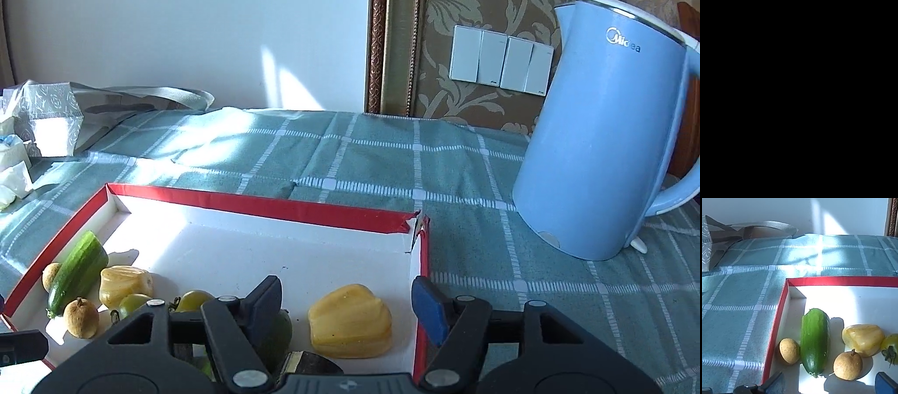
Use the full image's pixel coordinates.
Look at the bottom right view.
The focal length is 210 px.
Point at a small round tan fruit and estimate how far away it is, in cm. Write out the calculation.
Pixel: (789, 350)
Edge pixels: (789, 338), (789, 364)
Span in pixels = 364 - 338 = 26 px
Physical span: about 2.8 cm
Depth = focal length * physical span / span in pixels = 210 * 2.8 / 26 = 22.6 cm
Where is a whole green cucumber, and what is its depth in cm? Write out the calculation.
Pixel: (815, 341)
Edge pixels: (800, 342), (829, 342)
Span in pixels = 829 - 800 = 29 px
Physical span: about 3.1 cm
Depth = focal length * physical span / span in pixels = 210 * 3.1 / 29 = 22.4 cm
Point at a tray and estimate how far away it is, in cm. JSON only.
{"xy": [865, 280], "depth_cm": 30.1}
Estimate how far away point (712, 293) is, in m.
0.32
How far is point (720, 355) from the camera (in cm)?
23.1
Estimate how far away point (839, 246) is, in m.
0.45
